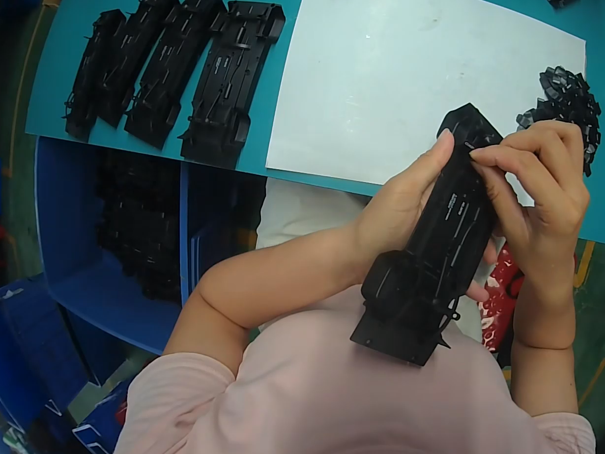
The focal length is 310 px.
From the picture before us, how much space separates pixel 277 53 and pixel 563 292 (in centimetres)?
37.0

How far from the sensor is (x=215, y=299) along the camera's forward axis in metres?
0.289

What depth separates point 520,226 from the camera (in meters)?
0.164

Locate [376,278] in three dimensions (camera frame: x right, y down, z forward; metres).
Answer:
(0.047, 0.034, 0.192)

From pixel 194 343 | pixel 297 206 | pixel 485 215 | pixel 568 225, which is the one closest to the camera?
pixel 568 225

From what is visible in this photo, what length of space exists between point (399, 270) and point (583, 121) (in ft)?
0.984

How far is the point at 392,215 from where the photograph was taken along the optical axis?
7.05 inches

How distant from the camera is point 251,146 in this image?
12.65 inches

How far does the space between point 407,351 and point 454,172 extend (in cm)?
12.9

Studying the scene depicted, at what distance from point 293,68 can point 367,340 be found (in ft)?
0.909

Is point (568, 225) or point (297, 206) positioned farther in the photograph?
point (297, 206)

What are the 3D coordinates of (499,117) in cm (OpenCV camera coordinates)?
(21.6, -12.2, 27.1)

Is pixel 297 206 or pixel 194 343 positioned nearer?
pixel 194 343

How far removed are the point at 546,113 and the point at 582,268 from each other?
4.135 ft

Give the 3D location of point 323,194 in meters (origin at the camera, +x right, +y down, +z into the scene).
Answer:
(0.027, -0.043, 0.397)

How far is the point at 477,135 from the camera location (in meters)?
0.187

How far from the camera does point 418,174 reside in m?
0.178

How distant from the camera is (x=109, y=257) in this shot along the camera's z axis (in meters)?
0.966

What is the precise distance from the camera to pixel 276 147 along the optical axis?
1.036 feet

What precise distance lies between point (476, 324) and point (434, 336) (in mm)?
283

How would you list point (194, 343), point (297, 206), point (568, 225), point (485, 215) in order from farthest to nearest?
point (297, 206)
point (194, 343)
point (485, 215)
point (568, 225)

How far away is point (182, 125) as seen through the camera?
1.073ft
